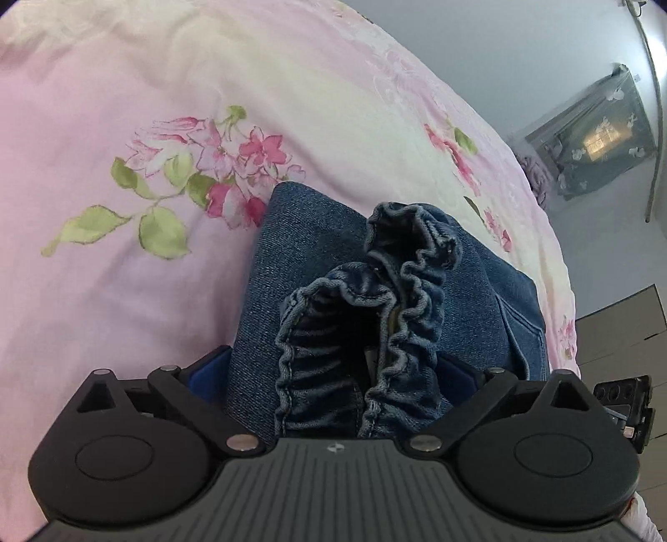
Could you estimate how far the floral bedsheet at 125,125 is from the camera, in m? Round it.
It's roughly 0.13 meters from the lens.
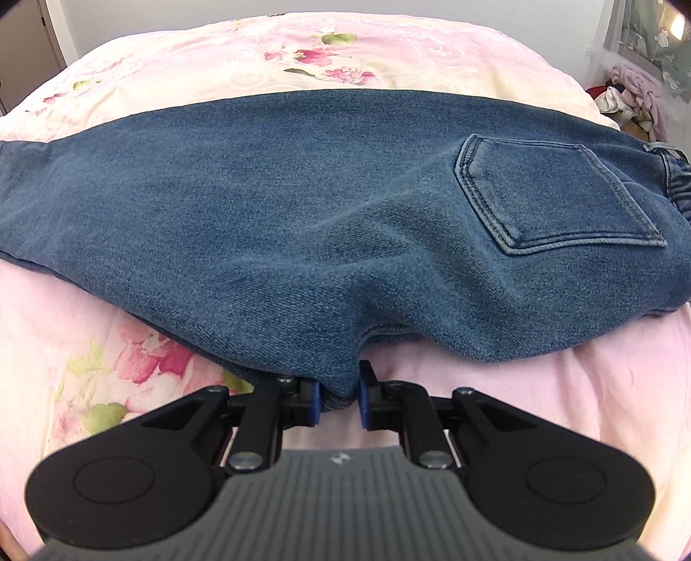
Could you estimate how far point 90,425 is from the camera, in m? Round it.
It's roughly 0.13 meters from the lens.
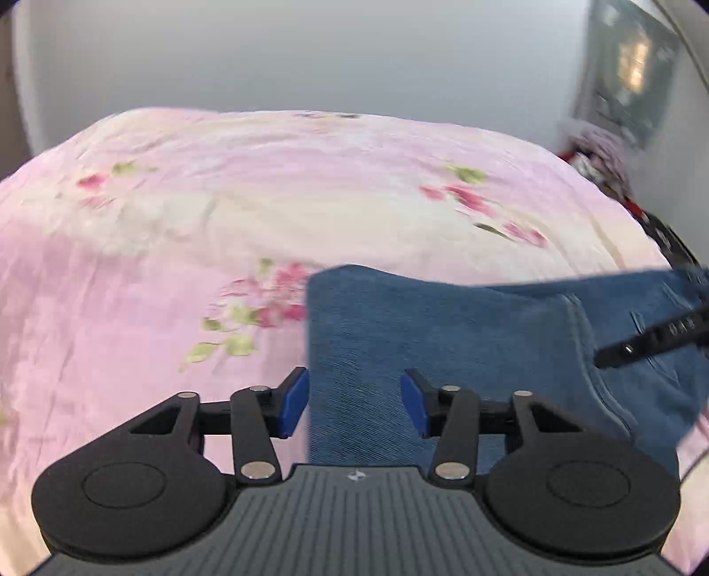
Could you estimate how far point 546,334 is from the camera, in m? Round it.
It's roughly 0.28 meters from the lens.
